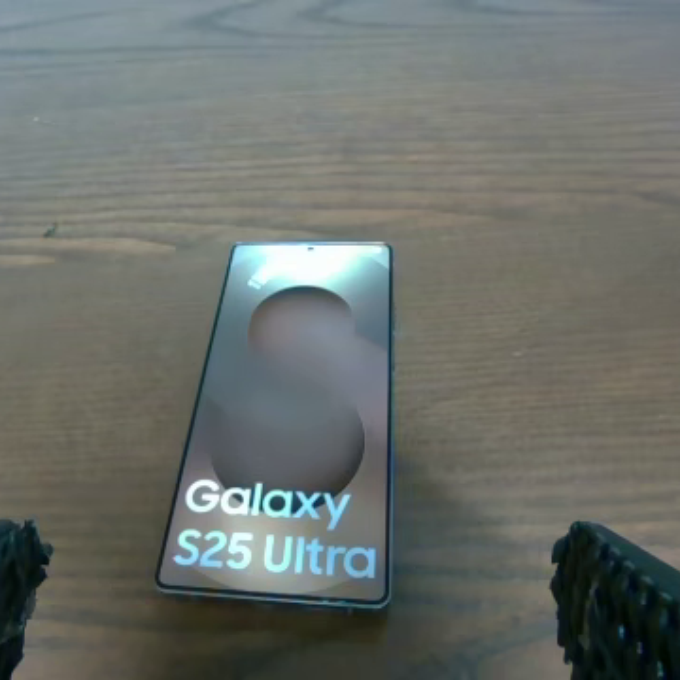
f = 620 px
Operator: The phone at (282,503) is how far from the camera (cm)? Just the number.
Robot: 21.1
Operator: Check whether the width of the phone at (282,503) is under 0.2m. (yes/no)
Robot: yes
